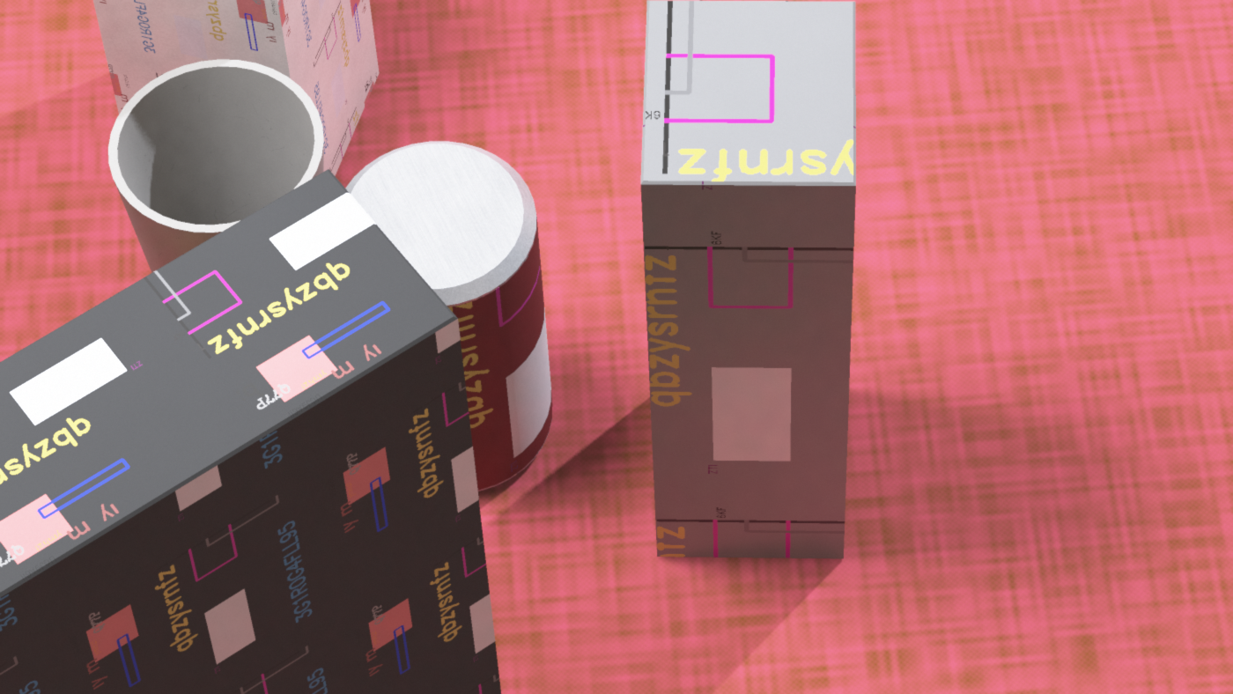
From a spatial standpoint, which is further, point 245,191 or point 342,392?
point 245,191

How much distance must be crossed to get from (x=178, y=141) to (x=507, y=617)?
0.648 feet

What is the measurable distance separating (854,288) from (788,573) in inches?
4.72

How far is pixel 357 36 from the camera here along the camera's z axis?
1.404m

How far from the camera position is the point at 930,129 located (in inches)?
56.03

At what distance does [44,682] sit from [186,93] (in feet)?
1.161

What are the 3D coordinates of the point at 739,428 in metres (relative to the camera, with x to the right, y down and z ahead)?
(0.040, 0.026, 1.256)

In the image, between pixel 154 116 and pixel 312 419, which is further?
pixel 154 116

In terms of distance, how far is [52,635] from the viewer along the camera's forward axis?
3.252ft

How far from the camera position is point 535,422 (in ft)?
4.359

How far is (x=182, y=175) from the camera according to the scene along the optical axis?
52.77 inches

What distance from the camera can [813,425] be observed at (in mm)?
1253

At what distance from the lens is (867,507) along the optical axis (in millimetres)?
1334

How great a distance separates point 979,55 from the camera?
4.729ft

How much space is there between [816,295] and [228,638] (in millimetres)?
239

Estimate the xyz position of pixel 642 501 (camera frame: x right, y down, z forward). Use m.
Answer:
(0.009, 0.053, 1.338)

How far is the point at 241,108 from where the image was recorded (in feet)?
4.342

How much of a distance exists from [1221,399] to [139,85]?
394 millimetres

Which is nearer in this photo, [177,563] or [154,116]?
[177,563]

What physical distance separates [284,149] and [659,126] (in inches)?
8.41

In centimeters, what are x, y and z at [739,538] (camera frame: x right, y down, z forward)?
(4.1, 6.5, 131.3)
